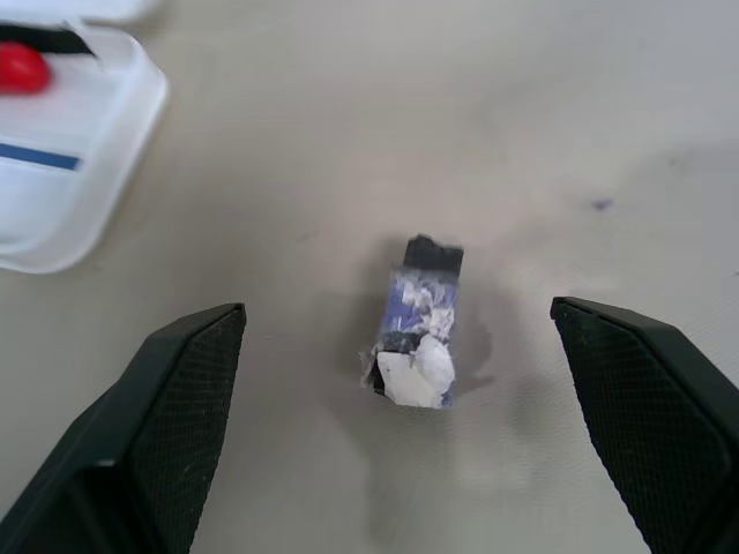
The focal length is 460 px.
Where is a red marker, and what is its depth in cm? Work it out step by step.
Position in the image: (24, 68)
Opposite edges: (25, 46), (25, 94)
Size in the image = 94 - 46 = 48 px
Real size: about 1.8 cm
Depth = focal length * real size / size in the image = 460 * 1.8 / 48 = 17.2 cm
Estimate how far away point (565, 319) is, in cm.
9.8
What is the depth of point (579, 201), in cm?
13.7
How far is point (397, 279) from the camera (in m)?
0.117
